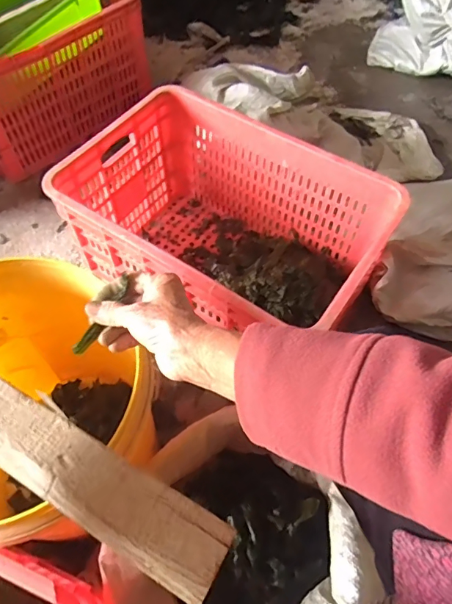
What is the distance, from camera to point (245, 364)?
1.131 feet

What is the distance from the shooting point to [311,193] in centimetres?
89.8

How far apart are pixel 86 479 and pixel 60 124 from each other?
43.50 inches

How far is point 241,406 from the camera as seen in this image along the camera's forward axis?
351 millimetres

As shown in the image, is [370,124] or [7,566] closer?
[7,566]

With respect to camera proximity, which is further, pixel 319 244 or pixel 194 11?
pixel 194 11

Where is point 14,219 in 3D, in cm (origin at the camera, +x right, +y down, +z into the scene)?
(-53.0, -20.7, 113.2)

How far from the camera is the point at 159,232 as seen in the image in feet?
3.60

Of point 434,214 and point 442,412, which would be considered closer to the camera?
point 442,412

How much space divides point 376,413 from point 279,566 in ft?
1.14

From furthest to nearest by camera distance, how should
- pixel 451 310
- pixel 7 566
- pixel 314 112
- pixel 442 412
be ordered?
pixel 314 112
pixel 451 310
pixel 7 566
pixel 442 412

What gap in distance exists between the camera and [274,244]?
1.01m

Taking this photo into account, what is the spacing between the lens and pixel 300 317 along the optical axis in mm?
858

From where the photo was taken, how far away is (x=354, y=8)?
191.0cm

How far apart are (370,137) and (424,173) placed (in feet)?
0.79

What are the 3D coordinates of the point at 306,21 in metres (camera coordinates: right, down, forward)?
(0.313, -1.089, 1.759)

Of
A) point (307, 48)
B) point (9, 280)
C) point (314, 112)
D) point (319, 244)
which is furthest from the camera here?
point (307, 48)

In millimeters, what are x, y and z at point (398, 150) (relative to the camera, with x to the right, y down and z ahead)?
(495, -434, 1294)

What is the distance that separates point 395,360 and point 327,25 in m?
1.83

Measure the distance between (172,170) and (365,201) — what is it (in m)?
0.49

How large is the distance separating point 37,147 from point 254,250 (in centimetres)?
66.5

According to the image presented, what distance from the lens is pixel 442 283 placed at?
3.025ft

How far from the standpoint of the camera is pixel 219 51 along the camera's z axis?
1663mm
